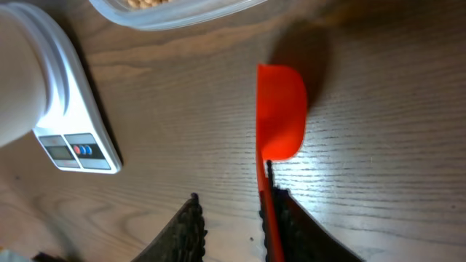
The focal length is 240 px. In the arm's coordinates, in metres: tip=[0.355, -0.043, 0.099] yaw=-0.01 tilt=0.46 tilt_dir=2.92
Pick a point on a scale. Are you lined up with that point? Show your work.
Scale: at (70, 132)
Where the gripper would land: (293, 131)
Error right in the image ≈ -0.281 m
Error up in the image ≈ -0.041 m
Image right, in the arm's axes = (cos(yaw), sin(yaw)) = (cos(-0.01), sin(-0.01)) = (1.000, -0.010)
Image up, in the arm's axes = (-sin(yaw), cos(yaw)) = (0.010, 1.000)
Move = error right * image right + error up * image up = -0.281 * (1.000, -0.010) + (-0.041) * (0.010, 1.000) = (-0.281, -0.038) m
Target = tip + move = (0.355, -0.043) + (-0.281, -0.038) = (0.074, -0.081) m
Length of the move = sqrt((-0.281)^2 + (-0.038)^2) = 0.284 m
Lined up (within 0.02 m)? 0.284 >= 0.02, so no
